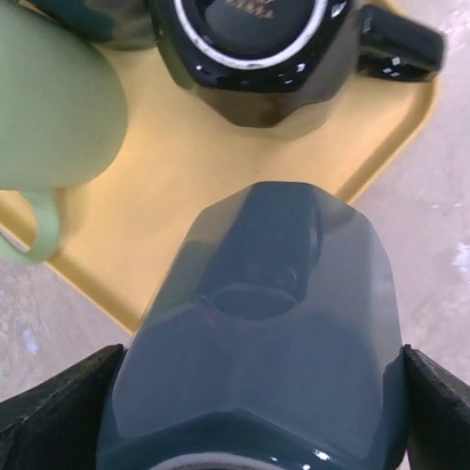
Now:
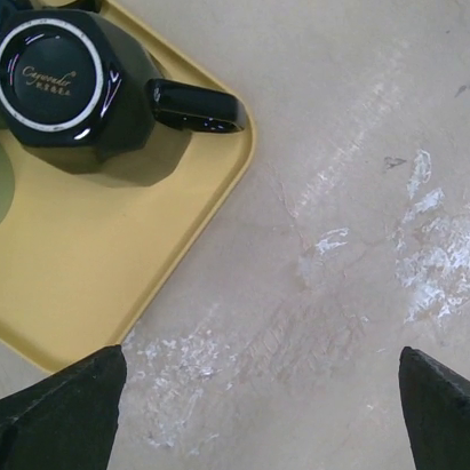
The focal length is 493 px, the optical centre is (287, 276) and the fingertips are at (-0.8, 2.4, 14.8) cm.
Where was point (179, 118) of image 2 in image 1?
[375, 60]
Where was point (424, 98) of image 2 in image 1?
out of view
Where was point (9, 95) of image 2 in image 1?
[191, 12]
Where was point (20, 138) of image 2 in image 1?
[190, 74]
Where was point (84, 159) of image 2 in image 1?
[259, 107]
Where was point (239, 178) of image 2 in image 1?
[408, 142]
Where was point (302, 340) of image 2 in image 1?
[447, 340]
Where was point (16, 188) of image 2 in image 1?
[129, 127]
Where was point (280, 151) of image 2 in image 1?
[459, 111]
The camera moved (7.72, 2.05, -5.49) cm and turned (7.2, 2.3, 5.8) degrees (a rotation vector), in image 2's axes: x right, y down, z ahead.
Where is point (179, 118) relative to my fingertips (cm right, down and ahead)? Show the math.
In image 1: (375, 60)
Lens distortion: small
Without the rotation = (375, 60) rotated by (-7.2, -2.3, -5.8) degrees = (333, 125)
Parallax in x = 333 - 179 = 154 px
Pixels from centre = 333 - 287 = 46 px
Depth = (focal length * move right - pixels from centre * move ahead) / parallax = (493 * 7.72 - 46 * (-5.49)) / 154 = (3805.96 - (-252.54)) / 154 = 4058.5 / 154 = 26.4 cm
Right of the camera = (x - centre x) * depth / focal length = (179 - 287) * 26.4 / 493 = -5.8 cm
Down from the camera = (y - centre y) * depth / focal length = (118 - 276) * 26.4 / 493 = -8.5 cm
Offset = (right, down, depth) - fingertips = (-5.8, -8.5, 26.4) - (-0.8, 2.4, 14.8) = (-5.0, -10.9, 11.6) cm
If I closed now, would that point be between the fingertips? no
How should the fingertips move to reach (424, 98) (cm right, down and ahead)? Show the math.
In image 1: out of view, so can't triangulate
Depth by eye: about 32.6 cm
Right of the camera = (x - centre x) * depth / focal length = (424 - 287) * 32.6 / 493 = 9.1 cm
Down from the camera = (y - centre y) * depth / focal length = (98 - 276) * 32.6 / 493 = -11.8 cm
Offset = (right, down, depth) - fingertips = (9.1, -11.8, 32.6) - (-0.8, 2.4, 14.8) = (9.9, -14.2, 17.8) cm
If I closed now, would that point be between the fingertips? no
